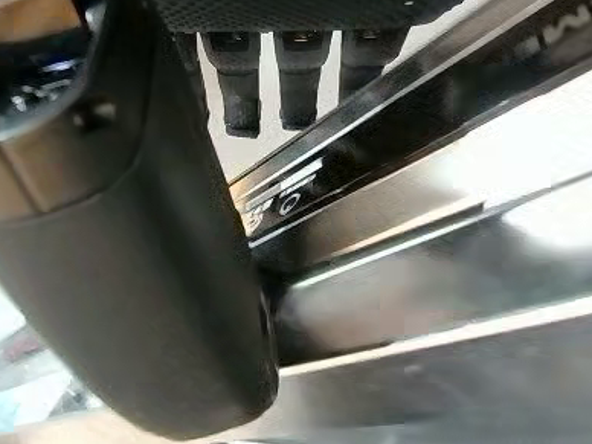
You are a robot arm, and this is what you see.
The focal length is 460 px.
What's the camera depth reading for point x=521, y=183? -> around 10.4 centimeters
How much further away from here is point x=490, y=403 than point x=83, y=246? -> around 5.5 centimeters
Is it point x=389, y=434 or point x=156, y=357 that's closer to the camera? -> point x=156, y=357
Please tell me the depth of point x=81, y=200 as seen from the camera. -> around 5.5 centimeters
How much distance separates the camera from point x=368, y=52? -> around 12.0 centimeters
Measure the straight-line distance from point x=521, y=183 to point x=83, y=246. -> around 8.9 centimeters
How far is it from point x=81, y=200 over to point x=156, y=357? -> around 3.6 centimeters
